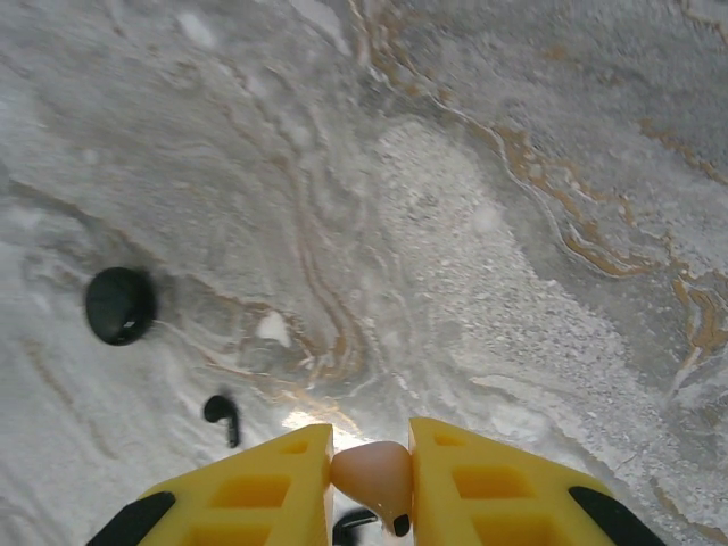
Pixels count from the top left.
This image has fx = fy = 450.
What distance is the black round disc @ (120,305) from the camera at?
10.4 inches.
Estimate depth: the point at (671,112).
6.7 inches.
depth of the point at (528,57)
7.5 inches.
